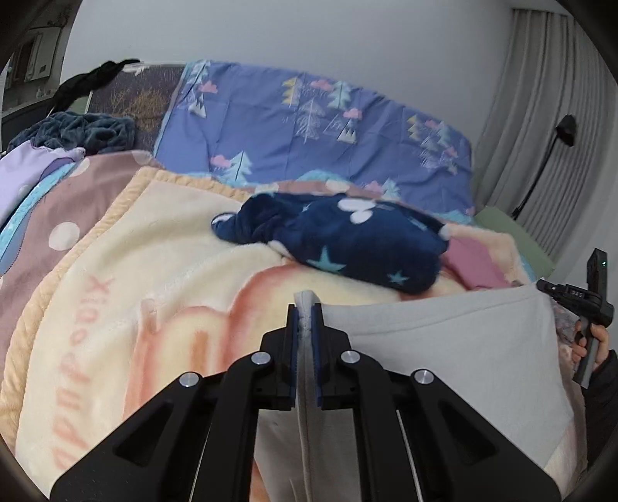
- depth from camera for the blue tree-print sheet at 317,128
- 80.7 centimetres
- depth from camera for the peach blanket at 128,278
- 20.8 centimetres
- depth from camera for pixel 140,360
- 13.7 centimetres
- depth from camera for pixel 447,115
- 104.0 centimetres
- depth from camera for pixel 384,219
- 28.9 centimetres
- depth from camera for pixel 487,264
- 43.4 centimetres
